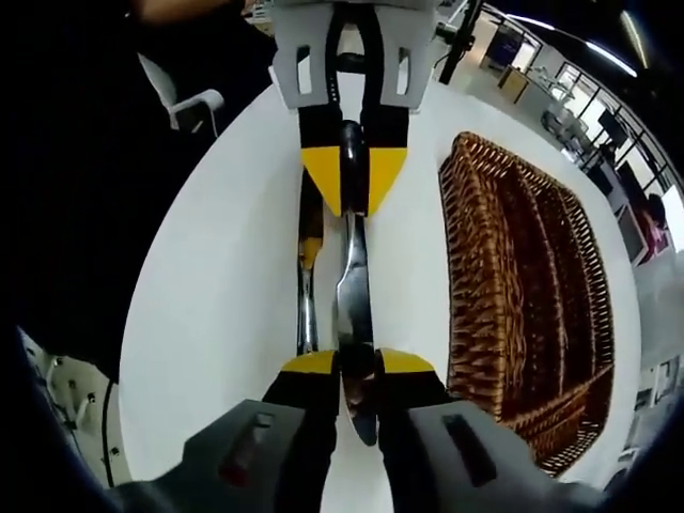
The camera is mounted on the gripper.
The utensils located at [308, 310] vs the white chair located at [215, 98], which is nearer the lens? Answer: the utensils
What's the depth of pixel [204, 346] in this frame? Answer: about 118mm
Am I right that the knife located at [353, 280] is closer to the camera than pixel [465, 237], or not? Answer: yep
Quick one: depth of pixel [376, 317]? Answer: about 151mm
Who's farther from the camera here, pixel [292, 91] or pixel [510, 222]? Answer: pixel [510, 222]
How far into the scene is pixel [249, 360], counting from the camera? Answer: about 122mm
